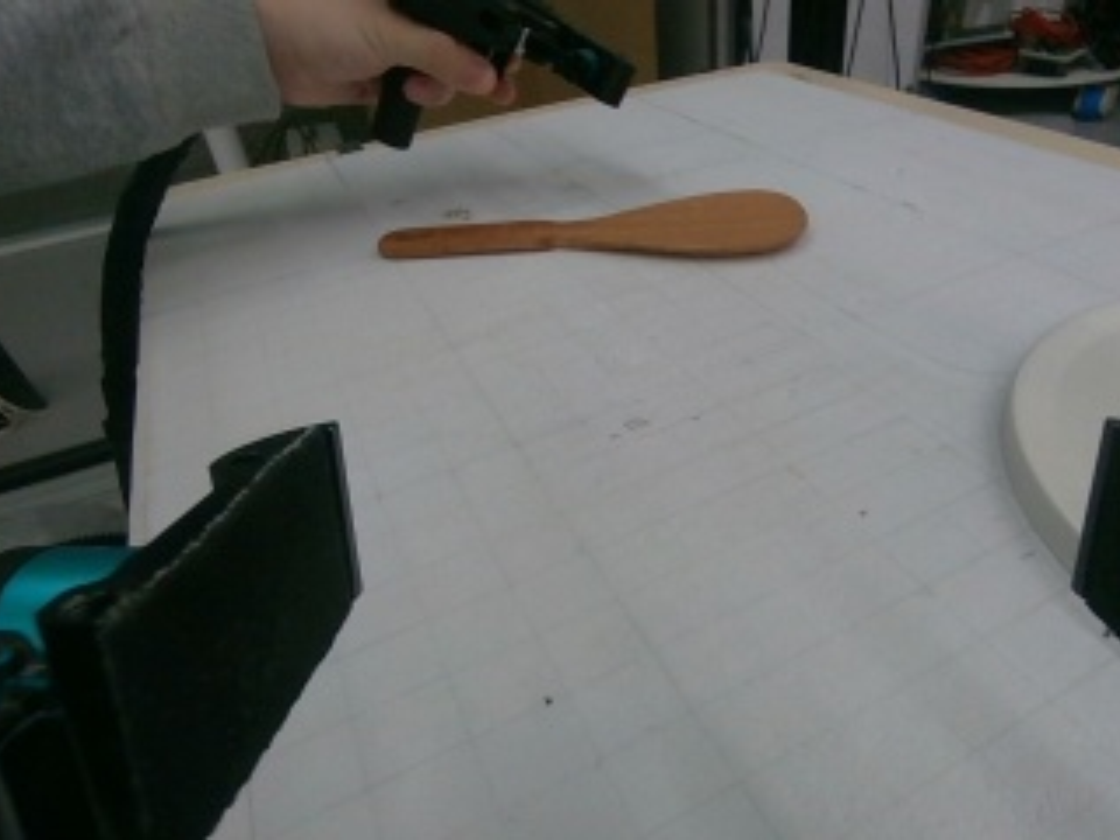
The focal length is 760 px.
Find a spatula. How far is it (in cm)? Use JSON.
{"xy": [740, 222], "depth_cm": 38.1}
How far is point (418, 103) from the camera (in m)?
0.41
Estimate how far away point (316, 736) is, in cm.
17.7
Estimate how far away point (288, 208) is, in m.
0.48
